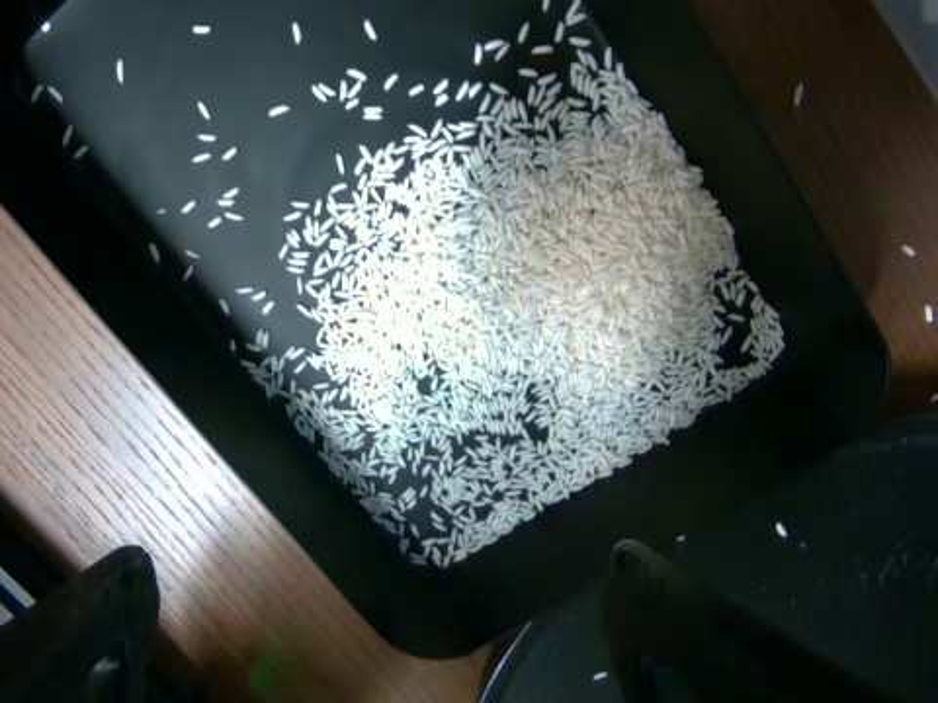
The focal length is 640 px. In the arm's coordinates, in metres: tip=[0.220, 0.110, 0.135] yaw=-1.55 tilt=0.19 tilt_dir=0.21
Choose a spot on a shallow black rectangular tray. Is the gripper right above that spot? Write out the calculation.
Shallow black rectangular tray: pixel (434, 608)
Where the gripper would land: (389, 341)
Offset right in the picture ≈ 0.020 m
Offset up in the picture ≈ -0.103 m
Picture right, in the arm's axes = (cos(yaw), sin(yaw)) = (cos(-1.55), sin(-1.55)) = (0.021, -1.000)
Picture up, in the arm's axes = (-sin(yaw), cos(yaw)) = (1.000, 0.021)
Move = offset right · picture right + offset up · picture up = 0.020 · (0.021, -1.000) + (-0.103) · (1.000, 0.021) = (-0.103, -0.022) m
Goal = tip + move = (0.220, 0.110) + (-0.103, -0.022) = (0.117, 0.088) m
Distance to move = √((-0.103)² + (-0.022)²) = 0.105 m
Lined up (within 0.02 m)? 0.105 ≥ 0.02, so no
